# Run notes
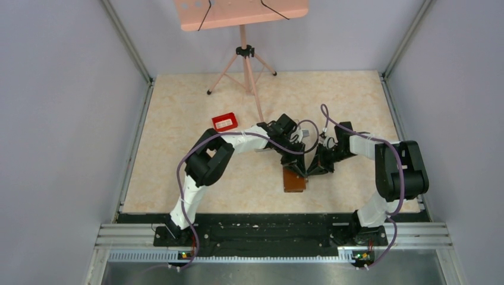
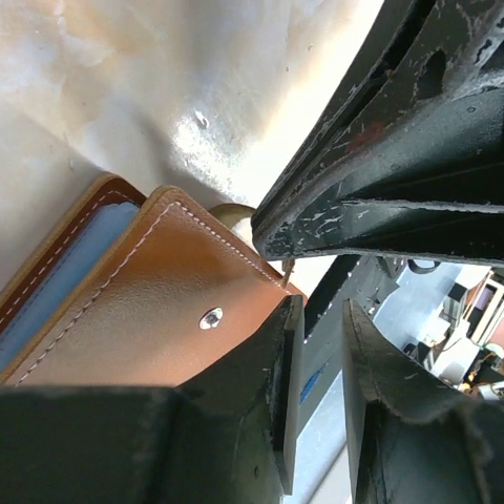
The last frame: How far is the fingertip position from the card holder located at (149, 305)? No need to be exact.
54 mm
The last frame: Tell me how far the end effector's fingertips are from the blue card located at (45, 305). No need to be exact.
78 mm
